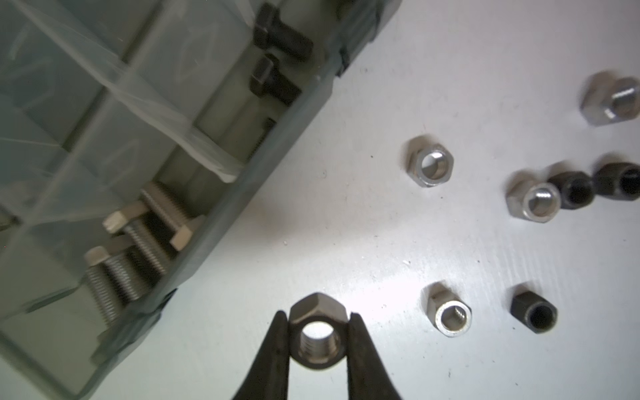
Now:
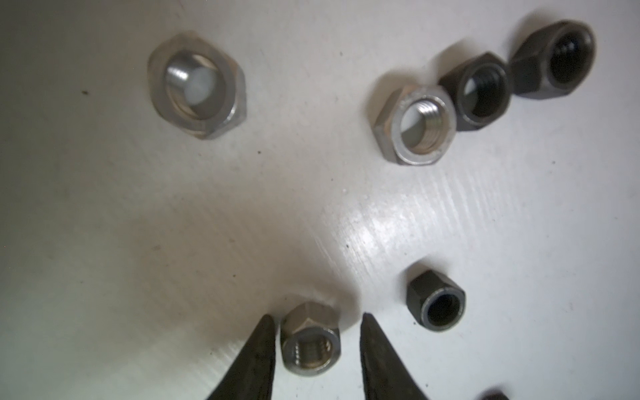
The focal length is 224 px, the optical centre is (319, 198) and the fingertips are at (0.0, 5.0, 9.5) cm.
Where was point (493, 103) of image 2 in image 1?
[583, 197]
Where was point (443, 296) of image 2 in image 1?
[540, 309]
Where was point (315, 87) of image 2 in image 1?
[478, 172]
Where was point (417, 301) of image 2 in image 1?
[522, 306]
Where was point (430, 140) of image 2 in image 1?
[542, 210]
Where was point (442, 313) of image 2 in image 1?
[539, 320]
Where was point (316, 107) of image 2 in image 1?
[476, 181]
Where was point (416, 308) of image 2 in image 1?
[521, 311]
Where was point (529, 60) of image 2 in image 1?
[606, 178]
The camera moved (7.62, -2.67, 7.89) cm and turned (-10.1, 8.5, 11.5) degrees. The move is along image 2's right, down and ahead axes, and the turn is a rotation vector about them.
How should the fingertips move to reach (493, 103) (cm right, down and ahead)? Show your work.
In image 1: (583, 197)
Lens distortion: small
With the camera's turn undone = (583, 197) rotated by (10.1, -8.5, -11.5) degrees = (514, 116)
Shift in x = 514 - 493 = 21 px
Pixels from centre = 514 - 319 = 195 px
Depth = (focal length × move right - pixels from centre × move ahead) / shift = (224 × 7.62 - 195 × 7.89) / 21 = (1706.88 - 1538.55) / 21 = 168.33 / 21 = 8.0 cm
Right of the camera ≈ 6.2 cm
Down from the camera ≈ -3.2 cm
Offset = (right, down, depth) - fingertips = (6.2, -3.2, 8.0) - (0.0, 5.0, 9.5) = (6.2, -8.2, -1.5) cm
If I closed now, would that point be between the fingertips? no
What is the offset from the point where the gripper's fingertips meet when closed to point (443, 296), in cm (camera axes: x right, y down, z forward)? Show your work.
In image 1: (540, 309)
Lens distortion: small
With the camera's turn undone = (540, 309) rotated by (10.1, -8.5, -11.5) degrees = (485, 219)
Shift in y = 219 - 296 = -77 px
Pixels from centre = 219 - 198 = 21 px
Depth = (focal length × move down - pixels from centre × move ahead) / shift = (224 × (-2.67) - 21 × 7.89) / (-77) = (-598.08 - 165.69) / (-77) = -763.77 / (-77) = 9.9 cm
Right of the camera ≈ 5.5 cm
Down from the camera ≈ 4.1 cm
Offset = (right, down, depth) - fingertips = (5.5, 4.1, 9.9) - (0.0, 5.0, 9.5) = (5.5, -0.9, 0.4) cm
If I closed now, would that point be between the fingertips? no
